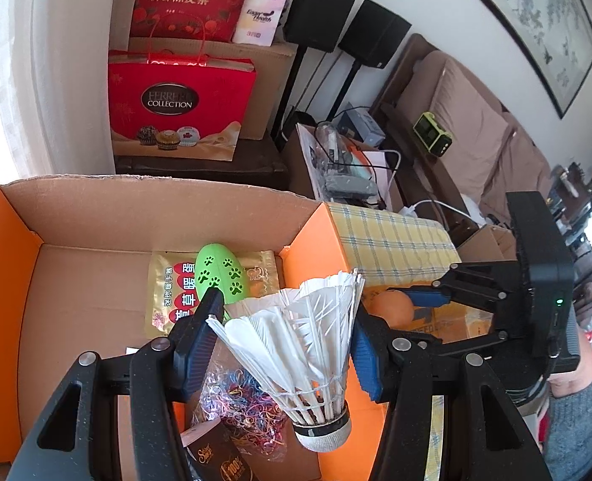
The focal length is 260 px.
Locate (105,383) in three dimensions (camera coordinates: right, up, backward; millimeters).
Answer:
(-58, -46, -55)

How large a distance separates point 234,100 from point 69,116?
31.7cm

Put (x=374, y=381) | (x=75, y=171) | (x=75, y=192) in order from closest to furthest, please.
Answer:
(x=374, y=381), (x=75, y=192), (x=75, y=171)

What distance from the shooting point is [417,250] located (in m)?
0.377

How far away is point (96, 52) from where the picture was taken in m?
0.199

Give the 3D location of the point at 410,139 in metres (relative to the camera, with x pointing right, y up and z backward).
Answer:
(0.376, 0.321, -0.746)

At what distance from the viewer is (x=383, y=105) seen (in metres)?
0.929

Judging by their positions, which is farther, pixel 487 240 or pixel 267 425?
pixel 487 240

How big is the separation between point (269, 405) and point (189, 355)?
5.40 inches

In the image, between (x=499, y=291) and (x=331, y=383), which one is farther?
(x=499, y=291)

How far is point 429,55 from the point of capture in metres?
0.739

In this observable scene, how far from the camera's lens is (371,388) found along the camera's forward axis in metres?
0.071

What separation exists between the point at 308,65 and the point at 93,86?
2.556ft

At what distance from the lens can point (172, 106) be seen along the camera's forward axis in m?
0.421

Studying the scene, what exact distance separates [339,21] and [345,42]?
209 mm

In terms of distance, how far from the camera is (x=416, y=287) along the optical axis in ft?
0.691

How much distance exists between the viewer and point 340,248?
0.612ft
